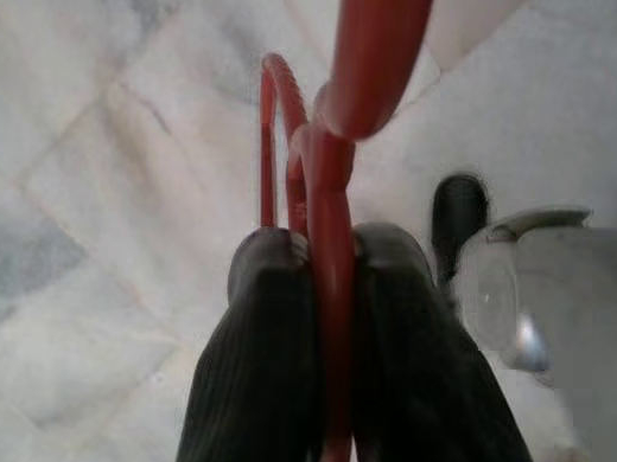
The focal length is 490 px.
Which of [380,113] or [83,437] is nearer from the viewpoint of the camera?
[380,113]

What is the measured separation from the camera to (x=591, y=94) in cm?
60.7

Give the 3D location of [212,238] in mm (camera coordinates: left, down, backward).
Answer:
(131, 10, -661)

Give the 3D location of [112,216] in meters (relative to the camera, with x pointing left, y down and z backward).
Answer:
(0.273, -0.021, -0.662)

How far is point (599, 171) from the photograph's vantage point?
0.622 m

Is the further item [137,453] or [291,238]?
[137,453]

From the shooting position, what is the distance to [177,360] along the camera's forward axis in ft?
2.280

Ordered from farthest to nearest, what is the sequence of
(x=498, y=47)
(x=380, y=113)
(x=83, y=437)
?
(x=83, y=437) > (x=498, y=47) > (x=380, y=113)

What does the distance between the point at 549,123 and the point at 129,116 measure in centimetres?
54.9

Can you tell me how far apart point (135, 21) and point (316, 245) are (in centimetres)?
65.1

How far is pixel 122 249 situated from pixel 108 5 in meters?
0.328

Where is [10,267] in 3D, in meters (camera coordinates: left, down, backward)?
(0.431, 0.052, -0.681)

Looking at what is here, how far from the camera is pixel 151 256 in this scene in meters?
0.669

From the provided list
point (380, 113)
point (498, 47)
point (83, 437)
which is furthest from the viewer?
point (83, 437)

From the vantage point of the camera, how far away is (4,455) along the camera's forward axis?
718mm

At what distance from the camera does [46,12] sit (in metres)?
0.620

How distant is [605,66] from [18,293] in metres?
0.851

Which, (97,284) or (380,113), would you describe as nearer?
(380,113)

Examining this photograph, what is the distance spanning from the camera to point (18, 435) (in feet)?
2.339

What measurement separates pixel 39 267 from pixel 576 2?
0.795 meters

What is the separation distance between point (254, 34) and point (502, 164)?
1.186 feet

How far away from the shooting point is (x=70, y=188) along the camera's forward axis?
0.658 metres

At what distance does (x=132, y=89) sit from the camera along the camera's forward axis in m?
0.632
